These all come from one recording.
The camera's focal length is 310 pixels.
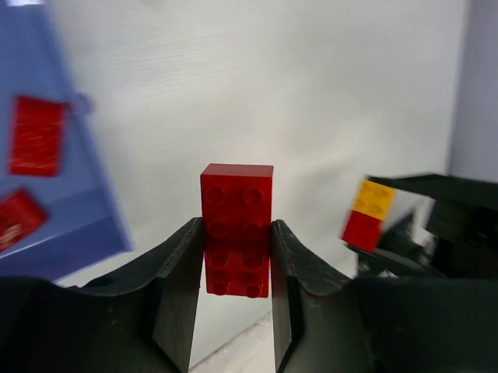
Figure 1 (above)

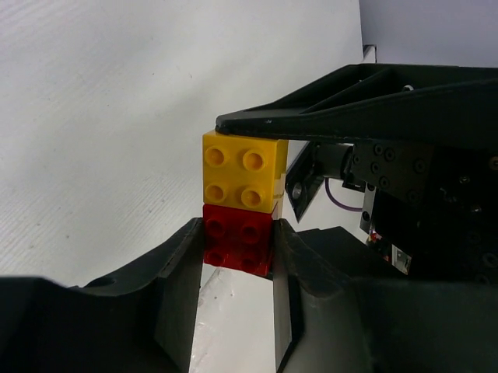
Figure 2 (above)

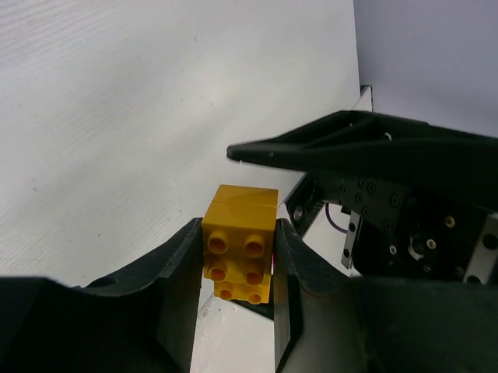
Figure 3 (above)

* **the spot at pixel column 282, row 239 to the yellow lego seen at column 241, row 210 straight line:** 3.5 cm
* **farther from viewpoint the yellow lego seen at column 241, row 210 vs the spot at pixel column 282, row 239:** the yellow lego seen at column 241, row 210
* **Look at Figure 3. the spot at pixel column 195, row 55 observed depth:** 31.2 cm
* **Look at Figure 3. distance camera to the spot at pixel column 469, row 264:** 13.9 cm
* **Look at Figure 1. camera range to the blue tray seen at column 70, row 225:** 27.4 cm
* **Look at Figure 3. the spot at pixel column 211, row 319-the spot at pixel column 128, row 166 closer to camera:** the spot at pixel column 128, row 166
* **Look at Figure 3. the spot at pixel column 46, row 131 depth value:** 22.4 cm
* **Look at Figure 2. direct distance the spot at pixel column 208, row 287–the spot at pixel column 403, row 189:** 31.7 cm
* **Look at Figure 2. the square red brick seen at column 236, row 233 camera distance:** 13.9 cm
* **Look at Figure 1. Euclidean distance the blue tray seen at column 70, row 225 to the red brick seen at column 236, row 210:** 20.9 cm
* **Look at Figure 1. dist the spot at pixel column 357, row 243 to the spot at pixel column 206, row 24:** 26.1 cm
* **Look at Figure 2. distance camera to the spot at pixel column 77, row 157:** 23.3 cm
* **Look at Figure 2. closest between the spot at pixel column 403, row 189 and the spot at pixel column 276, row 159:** the spot at pixel column 276, row 159
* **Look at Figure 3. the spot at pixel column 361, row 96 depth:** 68.9 cm
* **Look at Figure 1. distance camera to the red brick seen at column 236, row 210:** 13.5 cm
